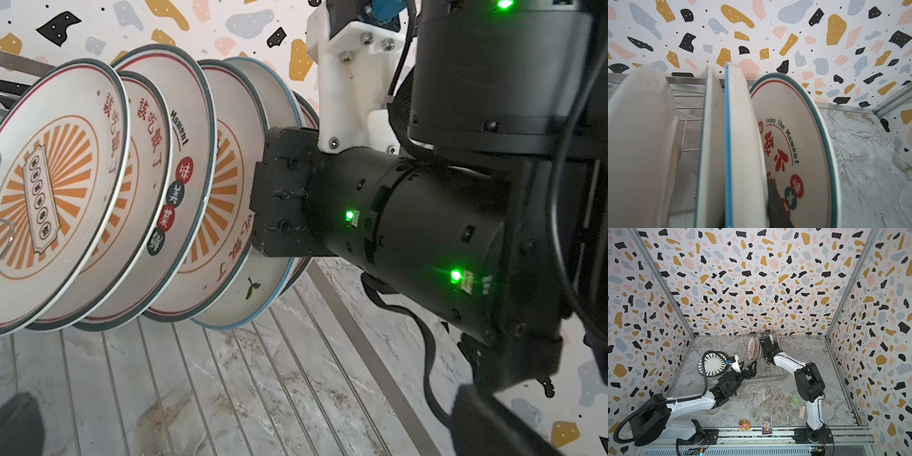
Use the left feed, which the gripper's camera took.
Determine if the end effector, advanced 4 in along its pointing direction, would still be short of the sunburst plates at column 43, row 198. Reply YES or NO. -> YES
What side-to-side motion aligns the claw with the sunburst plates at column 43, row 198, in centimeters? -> left 13.5
